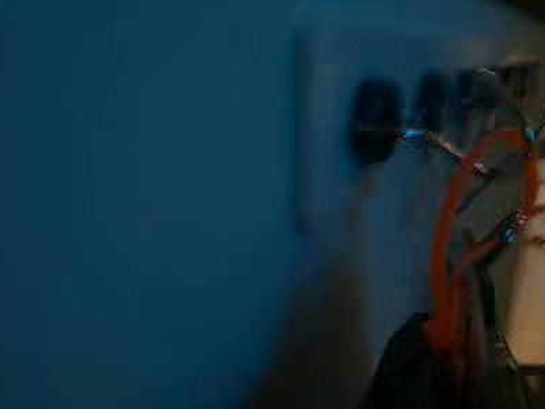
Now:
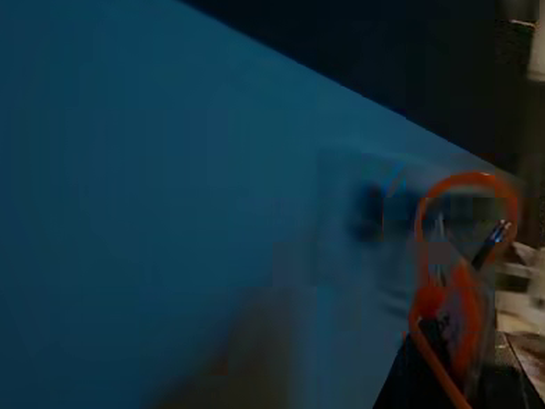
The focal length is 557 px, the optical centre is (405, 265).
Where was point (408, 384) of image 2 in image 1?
on the gripper
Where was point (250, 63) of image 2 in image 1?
out of view
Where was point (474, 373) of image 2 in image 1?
on the gripper
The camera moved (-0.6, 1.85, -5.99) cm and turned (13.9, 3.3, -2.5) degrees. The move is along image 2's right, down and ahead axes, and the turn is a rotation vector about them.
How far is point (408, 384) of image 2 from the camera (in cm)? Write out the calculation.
Same point in image 1: it moves with the camera, so can't triangulate
Estimated depth ≈ 7.8 cm
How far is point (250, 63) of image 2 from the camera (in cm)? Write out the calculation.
Same point in image 1: out of view, so can't triangulate
Estimated depth ≈ 11.8 cm
